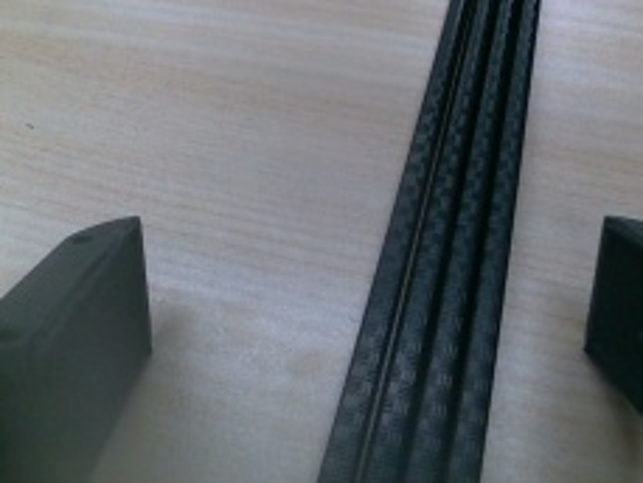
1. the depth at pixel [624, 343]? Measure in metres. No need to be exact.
~0.08 m.
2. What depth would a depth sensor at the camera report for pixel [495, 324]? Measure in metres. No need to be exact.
~0.11 m.
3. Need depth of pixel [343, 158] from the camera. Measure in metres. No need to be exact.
~0.12 m.
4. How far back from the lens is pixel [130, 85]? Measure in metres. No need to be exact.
~0.13 m.
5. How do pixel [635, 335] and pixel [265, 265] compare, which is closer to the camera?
Pixel [635, 335].
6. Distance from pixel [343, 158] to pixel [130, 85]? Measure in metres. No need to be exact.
~0.05 m.
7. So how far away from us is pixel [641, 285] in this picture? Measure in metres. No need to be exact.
~0.08 m.
